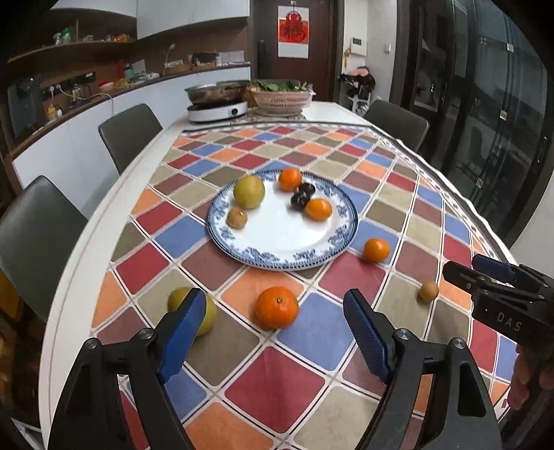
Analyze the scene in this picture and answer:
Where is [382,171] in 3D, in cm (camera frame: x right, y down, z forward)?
(24.7, -14.6, 42.6)

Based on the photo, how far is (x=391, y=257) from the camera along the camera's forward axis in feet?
0.833

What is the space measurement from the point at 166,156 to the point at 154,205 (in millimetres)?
230

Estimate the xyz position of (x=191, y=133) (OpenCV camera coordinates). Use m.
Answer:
(-0.276, -0.338, 0.613)

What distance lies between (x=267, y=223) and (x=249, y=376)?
0.648 feet

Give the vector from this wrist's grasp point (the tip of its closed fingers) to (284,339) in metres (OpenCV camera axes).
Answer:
(0.010, 0.065, 0.056)

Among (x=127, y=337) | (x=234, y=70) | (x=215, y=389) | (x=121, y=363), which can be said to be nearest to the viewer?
(x=121, y=363)

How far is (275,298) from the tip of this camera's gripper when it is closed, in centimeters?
5.7

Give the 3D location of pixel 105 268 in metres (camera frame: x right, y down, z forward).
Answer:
(-0.246, 0.049, 0.236)

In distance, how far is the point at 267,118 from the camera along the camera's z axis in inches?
27.95

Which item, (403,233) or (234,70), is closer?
(403,233)

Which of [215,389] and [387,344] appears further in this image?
[215,389]

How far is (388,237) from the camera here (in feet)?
0.919

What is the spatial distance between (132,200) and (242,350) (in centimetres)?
35.4

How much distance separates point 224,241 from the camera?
260 mm

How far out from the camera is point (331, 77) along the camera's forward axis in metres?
1.810

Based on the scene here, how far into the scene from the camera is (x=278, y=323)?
179 mm

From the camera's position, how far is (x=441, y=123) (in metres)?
1.047

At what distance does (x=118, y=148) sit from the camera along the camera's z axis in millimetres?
591

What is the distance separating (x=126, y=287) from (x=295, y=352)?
0.715ft

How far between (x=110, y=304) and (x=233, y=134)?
550 millimetres

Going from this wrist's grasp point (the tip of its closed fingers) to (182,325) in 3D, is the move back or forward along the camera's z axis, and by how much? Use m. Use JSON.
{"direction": "back", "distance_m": 0.052}

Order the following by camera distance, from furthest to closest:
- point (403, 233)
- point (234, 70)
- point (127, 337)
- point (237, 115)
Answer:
point (234, 70), point (237, 115), point (403, 233), point (127, 337)

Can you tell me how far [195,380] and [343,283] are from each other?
0.615ft

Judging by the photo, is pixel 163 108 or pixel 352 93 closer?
pixel 163 108

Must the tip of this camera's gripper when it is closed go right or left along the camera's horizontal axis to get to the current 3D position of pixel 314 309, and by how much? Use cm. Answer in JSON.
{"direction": "right", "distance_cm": 4.2}

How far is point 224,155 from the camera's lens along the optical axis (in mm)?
468
